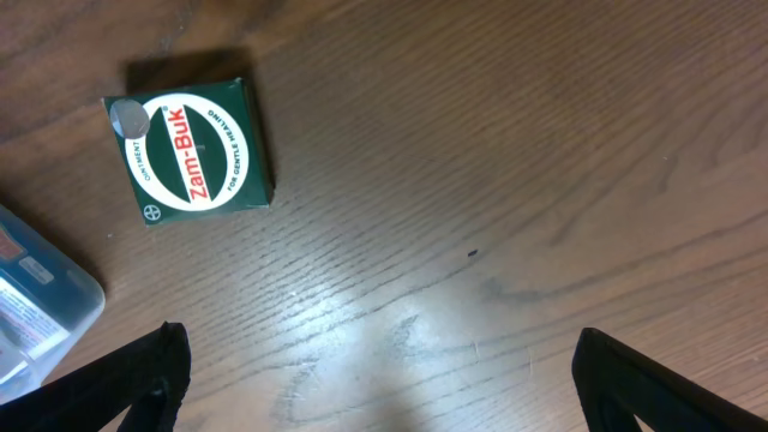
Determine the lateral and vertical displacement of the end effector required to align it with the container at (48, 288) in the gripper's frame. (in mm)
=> Left: 175 millimeters, down: 48 millimeters.
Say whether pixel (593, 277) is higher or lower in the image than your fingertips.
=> Higher.
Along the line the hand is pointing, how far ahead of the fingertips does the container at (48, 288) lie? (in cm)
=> 9.5 centimeters.
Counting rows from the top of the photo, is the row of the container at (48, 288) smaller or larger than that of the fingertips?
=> Smaller.
